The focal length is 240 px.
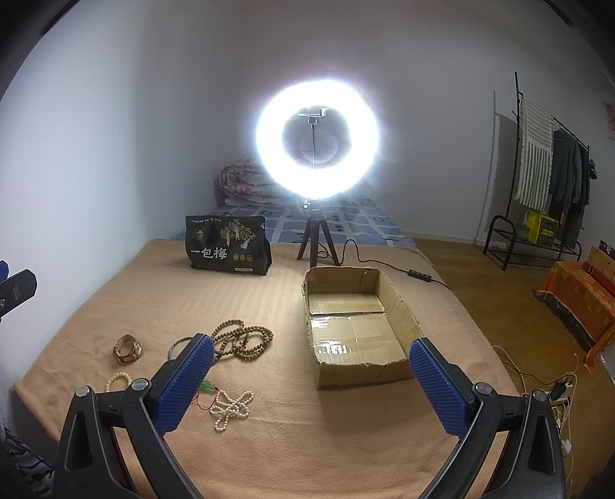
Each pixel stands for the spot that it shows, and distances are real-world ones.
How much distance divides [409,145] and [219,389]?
74.59 inches

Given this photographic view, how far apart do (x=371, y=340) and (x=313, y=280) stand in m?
0.182

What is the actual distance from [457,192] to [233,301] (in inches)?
78.76

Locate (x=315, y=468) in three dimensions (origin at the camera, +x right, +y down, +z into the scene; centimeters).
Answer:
(0.7, 23.3, 19.8)

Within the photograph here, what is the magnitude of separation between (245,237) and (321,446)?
1.578 ft

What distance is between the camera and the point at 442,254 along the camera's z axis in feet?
5.321

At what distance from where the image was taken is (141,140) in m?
0.570

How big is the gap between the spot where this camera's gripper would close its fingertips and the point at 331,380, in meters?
0.197

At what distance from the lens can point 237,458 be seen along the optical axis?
0.661ft

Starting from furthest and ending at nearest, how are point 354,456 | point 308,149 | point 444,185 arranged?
point 444,185 → point 308,149 → point 354,456

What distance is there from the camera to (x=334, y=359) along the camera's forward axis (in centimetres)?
34.8

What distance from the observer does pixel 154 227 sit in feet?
2.461

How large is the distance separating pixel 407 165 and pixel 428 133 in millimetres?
338

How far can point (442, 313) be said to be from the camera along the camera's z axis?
466 millimetres

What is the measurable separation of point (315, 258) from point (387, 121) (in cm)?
148.5

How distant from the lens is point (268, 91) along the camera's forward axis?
134.3 centimetres

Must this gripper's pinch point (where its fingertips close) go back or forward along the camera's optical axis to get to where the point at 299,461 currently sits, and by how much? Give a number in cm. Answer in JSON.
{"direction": "forward", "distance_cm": 7.7}

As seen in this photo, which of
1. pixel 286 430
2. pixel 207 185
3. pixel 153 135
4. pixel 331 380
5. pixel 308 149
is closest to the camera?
pixel 286 430

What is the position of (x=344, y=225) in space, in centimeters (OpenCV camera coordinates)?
(15.7, -18.4, 103.4)

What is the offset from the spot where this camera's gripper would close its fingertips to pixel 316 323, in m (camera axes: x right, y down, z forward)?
(0.012, 0.068, 0.300)

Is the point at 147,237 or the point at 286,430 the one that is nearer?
the point at 286,430

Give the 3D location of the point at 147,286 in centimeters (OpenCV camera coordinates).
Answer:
(-42.0, 5.0, 50.5)

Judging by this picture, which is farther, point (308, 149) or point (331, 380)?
point (308, 149)

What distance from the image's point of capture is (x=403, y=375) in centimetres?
30.1

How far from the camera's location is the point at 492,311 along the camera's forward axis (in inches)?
38.73

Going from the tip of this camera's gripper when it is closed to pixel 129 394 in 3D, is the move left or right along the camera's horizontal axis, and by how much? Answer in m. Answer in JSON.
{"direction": "left", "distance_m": 0.063}

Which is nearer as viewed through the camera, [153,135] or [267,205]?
[153,135]
